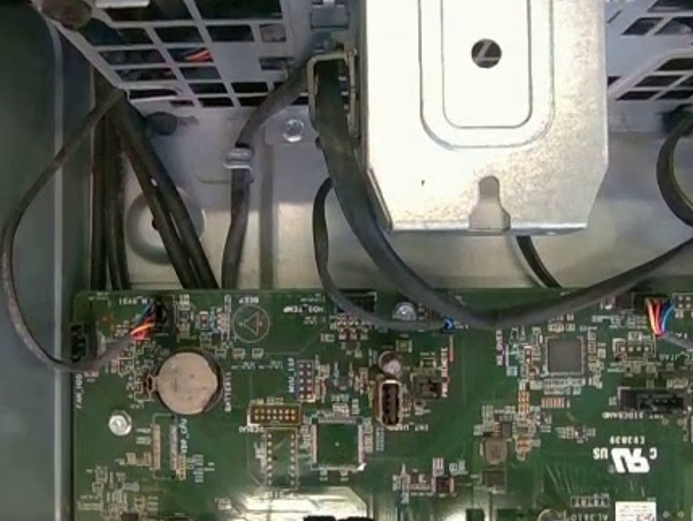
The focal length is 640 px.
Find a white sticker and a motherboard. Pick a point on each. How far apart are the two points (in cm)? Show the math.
White sticker: at (634, 515), depth ≈ 20.5 cm
Motherboard: at (593, 466), depth ≈ 20.6 cm
Difference in the image plane ≈ 2.0 cm
Depth difference = 20.6 − 20.5 = 0.1 cm
Straight-line distance = √(difference in the image plane² + depth difference²) = √(2.0² + 0.1²) = 2.0 cm
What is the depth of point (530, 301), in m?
0.206
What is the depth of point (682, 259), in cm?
19.2
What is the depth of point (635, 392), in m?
0.204
